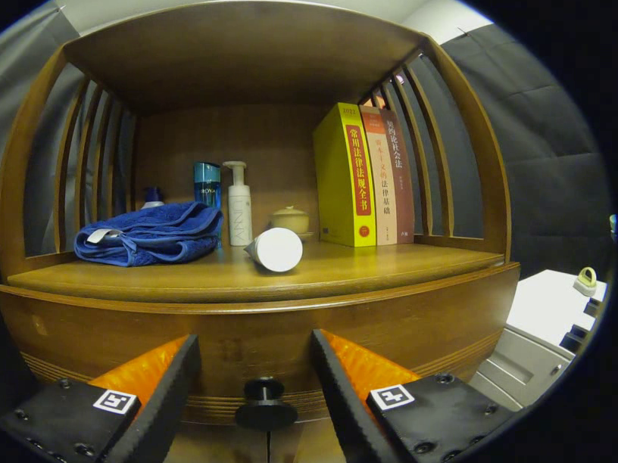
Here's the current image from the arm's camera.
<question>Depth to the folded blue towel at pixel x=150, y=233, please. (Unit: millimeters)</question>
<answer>Depth: 239 millimeters.</answer>
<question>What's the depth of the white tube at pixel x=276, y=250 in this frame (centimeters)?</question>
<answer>The white tube at pixel x=276, y=250 sits about 20.5 centimeters away.</answer>
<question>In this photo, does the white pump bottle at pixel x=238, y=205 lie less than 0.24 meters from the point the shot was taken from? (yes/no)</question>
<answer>no</answer>
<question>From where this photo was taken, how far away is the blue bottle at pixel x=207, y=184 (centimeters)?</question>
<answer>Close to 44.2 centimeters.</answer>
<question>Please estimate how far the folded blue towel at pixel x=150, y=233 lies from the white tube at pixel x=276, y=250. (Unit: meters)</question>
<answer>The distance is about 0.155 meters.</answer>
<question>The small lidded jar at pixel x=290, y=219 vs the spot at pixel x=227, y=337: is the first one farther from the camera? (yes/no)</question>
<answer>yes</answer>
